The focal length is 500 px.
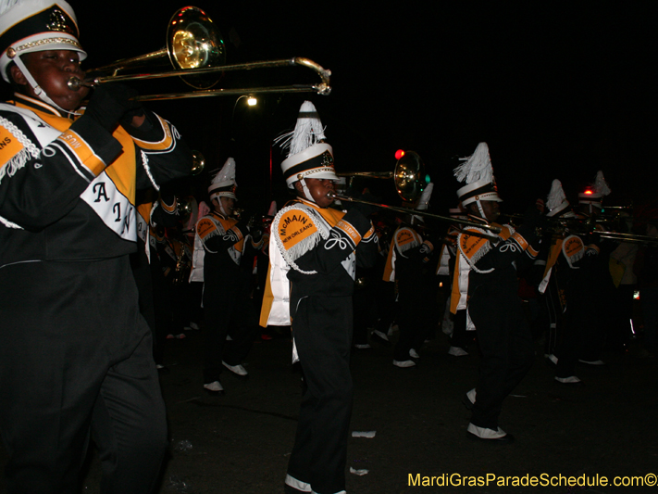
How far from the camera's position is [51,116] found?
2029mm

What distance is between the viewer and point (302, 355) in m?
3.31

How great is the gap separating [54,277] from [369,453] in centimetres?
297

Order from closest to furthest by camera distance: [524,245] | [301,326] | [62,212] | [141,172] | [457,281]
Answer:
[62,212] < [141,172] < [301,326] < [524,245] < [457,281]

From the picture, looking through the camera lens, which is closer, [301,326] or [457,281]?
[301,326]

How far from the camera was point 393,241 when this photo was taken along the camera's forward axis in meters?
7.76

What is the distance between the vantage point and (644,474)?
11.9 feet

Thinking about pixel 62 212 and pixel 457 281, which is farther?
pixel 457 281

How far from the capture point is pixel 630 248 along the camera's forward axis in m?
8.00

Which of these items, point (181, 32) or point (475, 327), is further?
point (475, 327)

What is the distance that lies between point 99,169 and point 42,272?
43 cm

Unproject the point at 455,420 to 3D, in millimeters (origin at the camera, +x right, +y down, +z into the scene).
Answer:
(1223, 1668, 4797)

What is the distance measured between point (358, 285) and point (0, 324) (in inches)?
216

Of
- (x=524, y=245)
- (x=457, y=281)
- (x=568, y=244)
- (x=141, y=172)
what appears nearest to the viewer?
(x=141, y=172)

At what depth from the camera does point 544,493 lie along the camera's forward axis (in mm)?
3369

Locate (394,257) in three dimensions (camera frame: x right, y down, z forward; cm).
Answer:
(108, 17, 819)

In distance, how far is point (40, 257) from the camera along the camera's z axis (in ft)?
6.02

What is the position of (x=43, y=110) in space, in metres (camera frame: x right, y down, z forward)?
(-1.16, -0.56, 2.04)

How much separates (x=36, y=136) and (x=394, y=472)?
3.16 meters

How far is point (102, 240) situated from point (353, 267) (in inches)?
75.2

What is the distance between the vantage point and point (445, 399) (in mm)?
5496

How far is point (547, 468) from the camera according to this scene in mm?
3716

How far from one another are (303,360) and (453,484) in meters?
1.42
